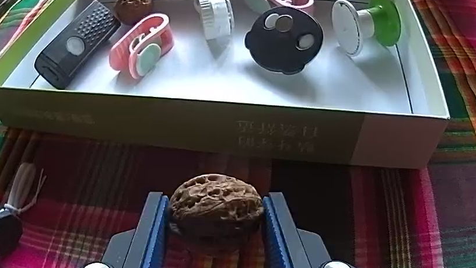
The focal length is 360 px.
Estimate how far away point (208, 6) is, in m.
0.214
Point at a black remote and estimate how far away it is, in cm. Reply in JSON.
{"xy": [66, 54], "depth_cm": 21.0}
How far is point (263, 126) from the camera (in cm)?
14.6
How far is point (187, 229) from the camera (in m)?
0.107
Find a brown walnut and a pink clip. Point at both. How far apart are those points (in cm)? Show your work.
Brown walnut: at (215, 212), depth ~ 10.5 cm
Pink clip: at (137, 51), depth ~ 20.9 cm
Gap across the image ~ 8.0 cm
Depth gap = 20.9 - 10.5 = 10.4 cm
Total distance = sqrt(gap across the image**2 + depth gap**2) = sqrt(8.0**2 + 10.4**2) = 13.1 cm
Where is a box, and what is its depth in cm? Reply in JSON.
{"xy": [267, 109], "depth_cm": 13.9}
